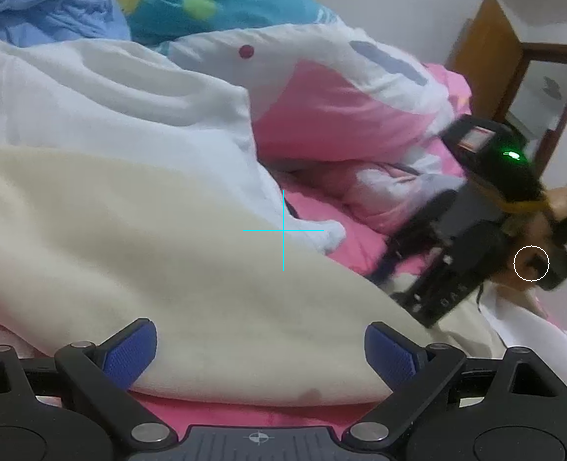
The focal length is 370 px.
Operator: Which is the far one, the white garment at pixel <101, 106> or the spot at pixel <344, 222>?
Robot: The spot at pixel <344, 222> is the farther one.
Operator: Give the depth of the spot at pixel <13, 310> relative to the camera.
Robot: It's 11.3 cm away.
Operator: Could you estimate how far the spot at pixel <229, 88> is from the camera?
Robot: That's 30.9 cm.
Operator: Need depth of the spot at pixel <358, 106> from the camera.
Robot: Close to 50.6 cm.
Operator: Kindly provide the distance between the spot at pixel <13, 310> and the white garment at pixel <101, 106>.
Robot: The distance is about 17.0 cm.
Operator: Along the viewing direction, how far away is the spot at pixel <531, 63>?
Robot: Somewhere near 222.4 cm.
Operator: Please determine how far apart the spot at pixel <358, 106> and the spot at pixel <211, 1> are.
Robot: The distance is about 26.7 cm.
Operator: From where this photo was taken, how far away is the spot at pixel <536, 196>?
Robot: It's 22.3 cm away.
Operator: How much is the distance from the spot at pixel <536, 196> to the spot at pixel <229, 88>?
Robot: Somewhere around 26.7 cm.
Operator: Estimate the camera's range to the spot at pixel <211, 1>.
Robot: 45.7 cm or so.
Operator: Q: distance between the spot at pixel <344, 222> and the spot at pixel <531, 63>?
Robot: Roughly 286.0 cm.
